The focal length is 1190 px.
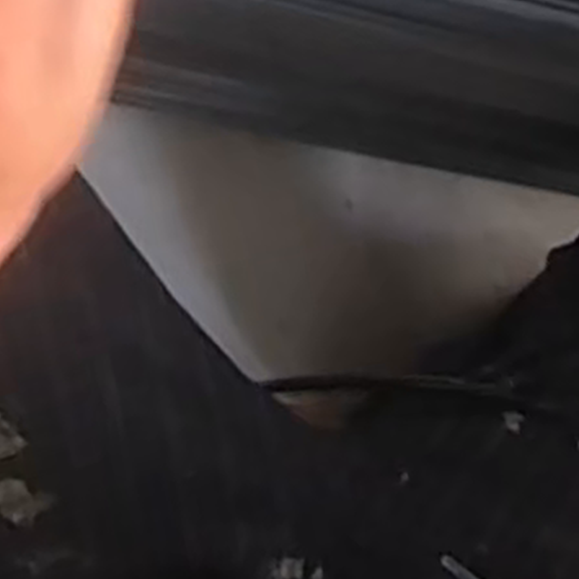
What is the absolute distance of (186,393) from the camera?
570 mm

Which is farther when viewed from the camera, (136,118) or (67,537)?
(136,118)

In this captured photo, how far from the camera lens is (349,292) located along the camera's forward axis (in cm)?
99.8

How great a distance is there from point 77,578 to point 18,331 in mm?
115

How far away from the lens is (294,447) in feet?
1.880

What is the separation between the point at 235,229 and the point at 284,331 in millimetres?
96

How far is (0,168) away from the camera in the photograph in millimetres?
267

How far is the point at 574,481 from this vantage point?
1.847 feet

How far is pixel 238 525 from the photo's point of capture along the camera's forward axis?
0.549 m

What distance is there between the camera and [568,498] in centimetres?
55.9

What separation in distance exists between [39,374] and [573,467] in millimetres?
255

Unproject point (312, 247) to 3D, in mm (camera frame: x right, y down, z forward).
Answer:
(19, -36, 996)

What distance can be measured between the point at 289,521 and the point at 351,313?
0.456m

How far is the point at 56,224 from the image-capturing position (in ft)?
1.910

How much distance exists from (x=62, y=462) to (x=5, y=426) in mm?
30

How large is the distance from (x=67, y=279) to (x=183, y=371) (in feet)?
0.230

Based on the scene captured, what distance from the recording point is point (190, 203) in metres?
0.991

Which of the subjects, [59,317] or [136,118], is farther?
[136,118]

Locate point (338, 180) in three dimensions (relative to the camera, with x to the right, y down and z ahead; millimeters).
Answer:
(42, -93, 1004)

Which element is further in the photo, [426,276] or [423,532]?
[426,276]

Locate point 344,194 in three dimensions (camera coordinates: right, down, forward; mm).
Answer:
(47, -81, 1007)
